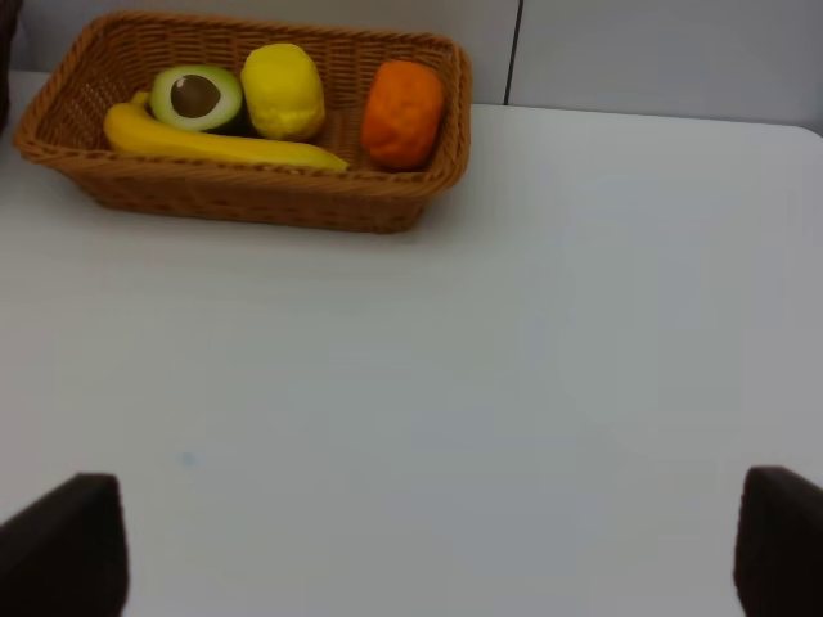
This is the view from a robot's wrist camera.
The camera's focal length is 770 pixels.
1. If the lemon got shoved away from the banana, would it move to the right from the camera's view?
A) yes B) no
A)
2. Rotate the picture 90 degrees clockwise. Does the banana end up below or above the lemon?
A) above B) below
A)
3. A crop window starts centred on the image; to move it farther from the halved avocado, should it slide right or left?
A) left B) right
B)
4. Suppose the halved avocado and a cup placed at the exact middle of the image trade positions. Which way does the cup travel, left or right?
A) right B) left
B)
